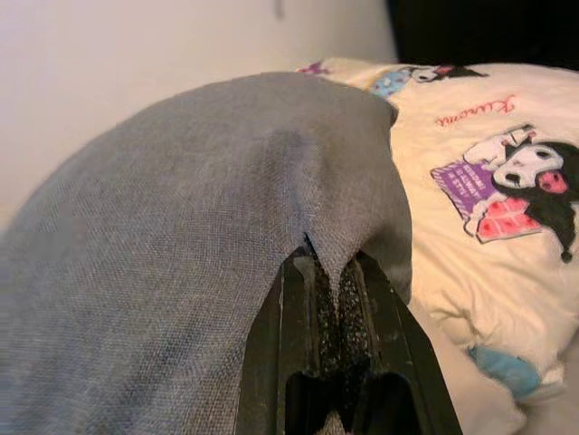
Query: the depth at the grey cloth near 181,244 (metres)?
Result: about 0.114 metres
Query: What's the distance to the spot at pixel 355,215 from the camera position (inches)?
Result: about 4.2 inches
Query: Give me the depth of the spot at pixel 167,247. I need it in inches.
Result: about 4.5 inches
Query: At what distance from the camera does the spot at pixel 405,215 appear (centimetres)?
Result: about 13.4 centimetres
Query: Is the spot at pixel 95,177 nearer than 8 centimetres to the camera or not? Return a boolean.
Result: false
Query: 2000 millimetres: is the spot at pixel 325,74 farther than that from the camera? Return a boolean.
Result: false
